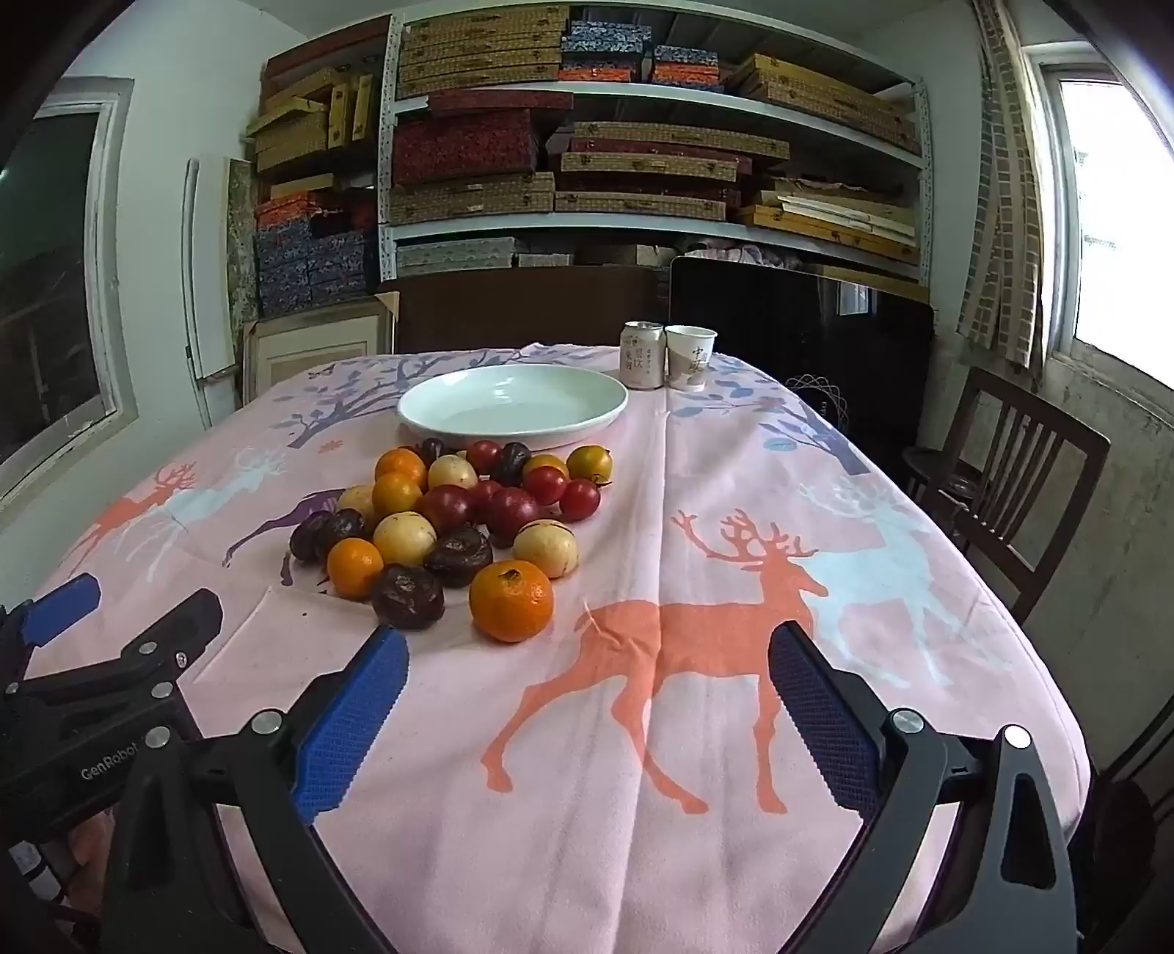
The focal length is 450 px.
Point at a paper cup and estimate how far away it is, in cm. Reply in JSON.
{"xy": [690, 346], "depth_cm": 57.8}
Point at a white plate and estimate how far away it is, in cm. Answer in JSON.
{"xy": [540, 405], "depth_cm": 54.4}
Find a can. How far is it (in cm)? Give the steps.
Location: (642, 339)
Edges: (620, 354), (665, 356)
Span in pixels = sqrt((665 - 620)^2 + (356 - 354)^2) = 45 px
Real span ≈ 6.2 cm
Distance = focal length * real span / span in pixels = 450 * 6.2 / 45 = 62.0 cm
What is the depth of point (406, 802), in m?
0.140
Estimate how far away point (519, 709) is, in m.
0.191
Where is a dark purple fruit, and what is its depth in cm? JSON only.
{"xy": [405, 594], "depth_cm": 23.4}
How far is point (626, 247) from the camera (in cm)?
129.6
